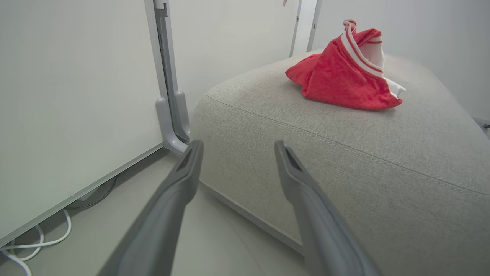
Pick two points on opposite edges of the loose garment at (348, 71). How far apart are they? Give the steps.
True span ≈ 13.2 cm
Endpoints: (326, 46), (381, 109)
Apparent span = √((381 - 326)² + (109 - 46)²) = 84 px
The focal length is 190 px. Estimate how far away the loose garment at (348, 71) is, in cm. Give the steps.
Distance from the camera = focal length · true span / apparent span = 190 · 13.2 / 84 = 29.9 cm
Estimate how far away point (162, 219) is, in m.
0.063
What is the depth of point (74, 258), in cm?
40.5
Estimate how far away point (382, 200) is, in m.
0.236
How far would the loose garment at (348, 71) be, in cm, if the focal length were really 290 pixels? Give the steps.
Distance from the camera = focal length · true span / apparent span = 290 · 13.2 / 84 = 45.6 cm
